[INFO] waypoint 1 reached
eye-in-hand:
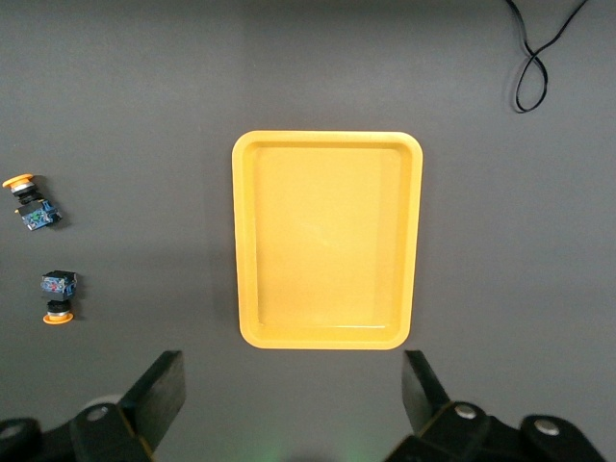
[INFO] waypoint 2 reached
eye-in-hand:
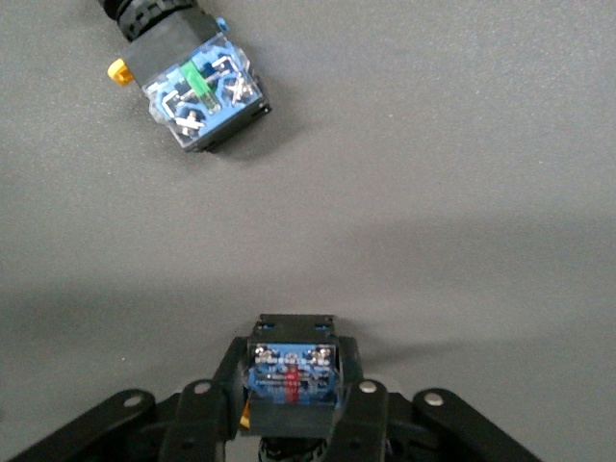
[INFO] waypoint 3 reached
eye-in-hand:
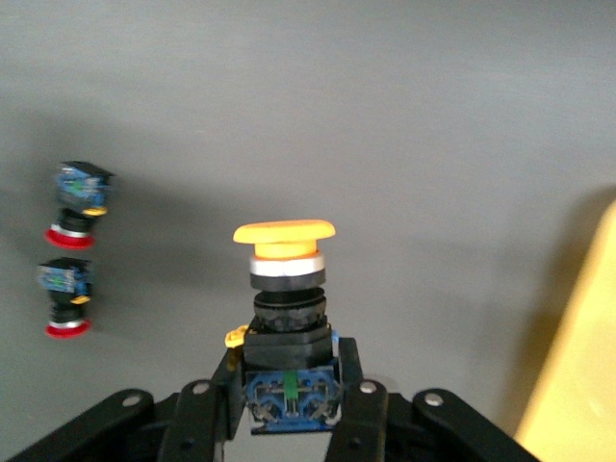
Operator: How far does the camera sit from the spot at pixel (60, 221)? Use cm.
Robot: 34.4 cm
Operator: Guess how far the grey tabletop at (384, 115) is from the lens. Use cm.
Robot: 30.5 cm
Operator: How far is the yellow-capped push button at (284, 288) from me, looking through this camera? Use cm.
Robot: 13.1 cm
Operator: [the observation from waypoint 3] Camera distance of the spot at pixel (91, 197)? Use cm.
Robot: 33.6 cm
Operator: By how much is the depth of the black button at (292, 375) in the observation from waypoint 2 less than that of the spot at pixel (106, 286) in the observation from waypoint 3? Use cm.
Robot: 24.8 cm
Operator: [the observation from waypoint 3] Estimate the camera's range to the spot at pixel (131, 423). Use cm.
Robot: 10.2 cm
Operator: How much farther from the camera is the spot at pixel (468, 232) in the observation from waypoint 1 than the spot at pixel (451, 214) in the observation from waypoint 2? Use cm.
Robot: 41.3 cm
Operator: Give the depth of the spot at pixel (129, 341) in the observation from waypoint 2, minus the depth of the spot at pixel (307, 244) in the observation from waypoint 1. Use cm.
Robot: -41.0 cm
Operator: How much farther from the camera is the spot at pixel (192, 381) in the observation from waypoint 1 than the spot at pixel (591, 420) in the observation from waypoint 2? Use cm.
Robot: 47.3 cm
